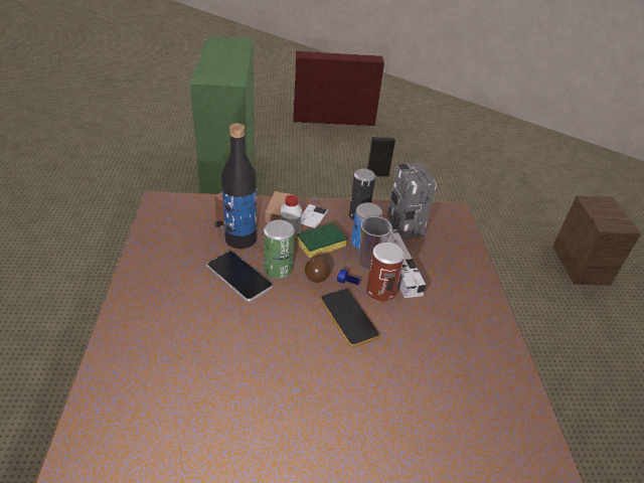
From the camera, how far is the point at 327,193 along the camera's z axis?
270.2 centimetres

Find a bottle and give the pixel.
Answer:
(292,212)

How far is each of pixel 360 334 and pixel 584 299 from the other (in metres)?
1.566

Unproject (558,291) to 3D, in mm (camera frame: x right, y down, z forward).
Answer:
(1017, 214, 2274)

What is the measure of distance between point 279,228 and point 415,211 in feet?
1.143

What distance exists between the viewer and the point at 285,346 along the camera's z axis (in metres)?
1.045

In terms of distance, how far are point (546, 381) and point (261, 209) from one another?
125.2 centimetres

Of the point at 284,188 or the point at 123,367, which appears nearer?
the point at 123,367

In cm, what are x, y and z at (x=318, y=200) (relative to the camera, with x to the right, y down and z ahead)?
(-0.9, -10.9, 142.1)

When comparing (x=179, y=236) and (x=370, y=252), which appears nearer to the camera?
(x=370, y=252)

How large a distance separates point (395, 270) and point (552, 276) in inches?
60.10

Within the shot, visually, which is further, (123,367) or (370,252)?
(370,252)

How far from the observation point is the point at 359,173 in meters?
1.294

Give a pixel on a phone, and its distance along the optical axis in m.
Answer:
(349,317), 1.105 m

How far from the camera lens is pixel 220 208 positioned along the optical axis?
4.274 ft

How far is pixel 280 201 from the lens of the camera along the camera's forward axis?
1.355 m

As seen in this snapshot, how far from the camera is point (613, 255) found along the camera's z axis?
2.202 metres

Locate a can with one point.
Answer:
[361, 189]

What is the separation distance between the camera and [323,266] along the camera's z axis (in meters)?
1.155

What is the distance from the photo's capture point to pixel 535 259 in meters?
2.426
